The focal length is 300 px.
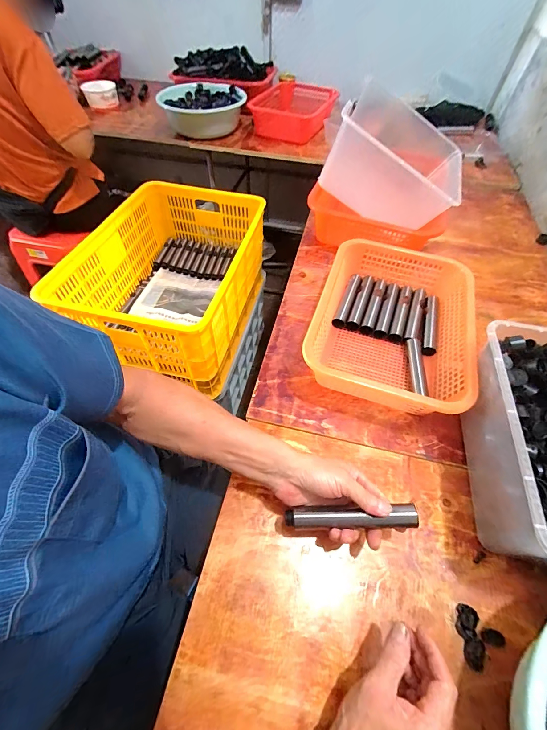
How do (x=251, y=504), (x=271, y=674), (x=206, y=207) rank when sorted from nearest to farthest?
(x=271, y=674), (x=251, y=504), (x=206, y=207)

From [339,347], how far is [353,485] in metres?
0.282

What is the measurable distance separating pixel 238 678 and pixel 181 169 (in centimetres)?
209.4

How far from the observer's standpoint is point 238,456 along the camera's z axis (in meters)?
0.378

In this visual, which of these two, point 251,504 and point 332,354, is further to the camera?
point 332,354

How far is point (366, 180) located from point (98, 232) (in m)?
0.715

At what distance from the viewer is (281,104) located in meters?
1.136

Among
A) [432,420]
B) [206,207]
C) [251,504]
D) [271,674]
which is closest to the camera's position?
[271,674]

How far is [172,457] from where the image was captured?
50.2cm

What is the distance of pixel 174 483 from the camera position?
1.606 feet

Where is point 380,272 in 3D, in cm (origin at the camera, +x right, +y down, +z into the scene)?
(22.4, -19.3, 63.7)

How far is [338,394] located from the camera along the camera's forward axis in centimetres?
51.4

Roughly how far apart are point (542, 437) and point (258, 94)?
1309 millimetres

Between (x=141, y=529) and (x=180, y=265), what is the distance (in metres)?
0.953

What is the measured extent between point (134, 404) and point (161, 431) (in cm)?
4.8

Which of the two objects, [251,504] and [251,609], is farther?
[251,504]

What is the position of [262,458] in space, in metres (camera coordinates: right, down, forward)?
(-0.013, 0.114, 0.371)

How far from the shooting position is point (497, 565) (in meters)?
0.385

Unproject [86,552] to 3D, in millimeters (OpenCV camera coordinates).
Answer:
(-166, 167, 271)

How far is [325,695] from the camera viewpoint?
1.036ft

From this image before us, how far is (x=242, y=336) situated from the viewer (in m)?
1.066

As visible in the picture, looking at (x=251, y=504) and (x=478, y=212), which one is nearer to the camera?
(x=251, y=504)

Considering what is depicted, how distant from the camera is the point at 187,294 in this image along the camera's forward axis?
3.326 feet
